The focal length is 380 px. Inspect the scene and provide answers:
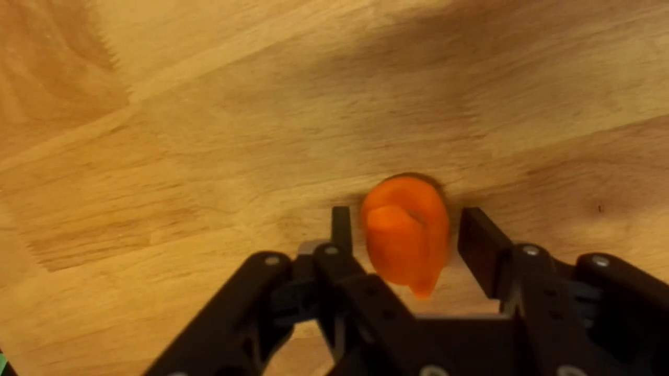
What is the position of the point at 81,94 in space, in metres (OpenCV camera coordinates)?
(-0.134, -0.050, 0.203)

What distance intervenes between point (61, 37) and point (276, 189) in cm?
13.3

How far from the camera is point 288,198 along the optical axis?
0.627 ft

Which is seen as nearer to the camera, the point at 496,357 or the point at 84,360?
the point at 496,357

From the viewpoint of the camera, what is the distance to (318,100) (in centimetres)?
17.0

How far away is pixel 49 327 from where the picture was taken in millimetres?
279

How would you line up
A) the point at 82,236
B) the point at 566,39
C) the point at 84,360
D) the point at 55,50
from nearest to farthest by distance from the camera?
the point at 566,39 → the point at 55,50 → the point at 82,236 → the point at 84,360

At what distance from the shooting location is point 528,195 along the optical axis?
16.1cm

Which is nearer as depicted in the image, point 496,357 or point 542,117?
point 496,357

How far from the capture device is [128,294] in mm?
245

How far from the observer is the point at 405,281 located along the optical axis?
168mm

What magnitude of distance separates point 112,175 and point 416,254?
17.2cm

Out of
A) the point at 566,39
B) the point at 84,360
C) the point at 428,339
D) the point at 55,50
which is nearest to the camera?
the point at 428,339

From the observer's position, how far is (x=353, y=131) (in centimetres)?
17.1

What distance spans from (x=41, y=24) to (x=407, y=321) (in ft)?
0.748

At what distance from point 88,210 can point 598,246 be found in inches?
10.52

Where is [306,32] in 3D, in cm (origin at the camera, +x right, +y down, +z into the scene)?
(-1.2, -6.7, 16.2)

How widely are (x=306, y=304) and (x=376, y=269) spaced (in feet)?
0.204

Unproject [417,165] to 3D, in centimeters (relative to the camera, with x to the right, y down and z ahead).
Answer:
(3.6, -1.1, 16.9)

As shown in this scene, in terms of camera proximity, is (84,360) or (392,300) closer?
(392,300)

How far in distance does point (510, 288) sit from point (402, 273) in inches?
2.31

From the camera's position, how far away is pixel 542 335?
0.079m

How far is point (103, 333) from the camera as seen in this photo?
0.265 metres
